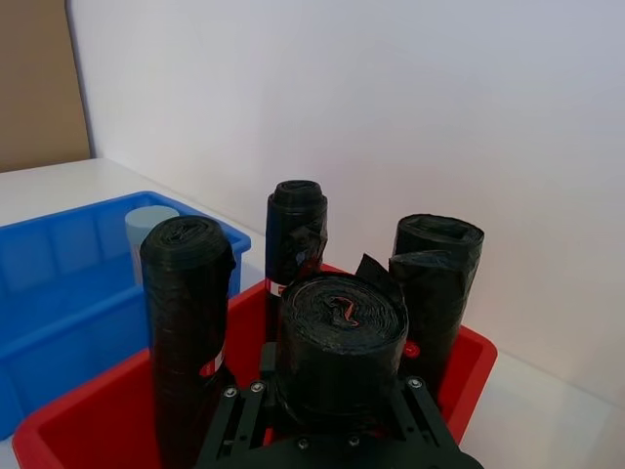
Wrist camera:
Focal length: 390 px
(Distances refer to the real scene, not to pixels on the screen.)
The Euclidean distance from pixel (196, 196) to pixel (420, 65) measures 0.39 m.
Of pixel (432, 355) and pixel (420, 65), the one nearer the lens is pixel (432, 355).
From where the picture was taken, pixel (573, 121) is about 0.27 m away.
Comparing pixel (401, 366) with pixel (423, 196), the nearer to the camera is pixel (401, 366).
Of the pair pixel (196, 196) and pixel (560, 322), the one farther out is pixel (196, 196).
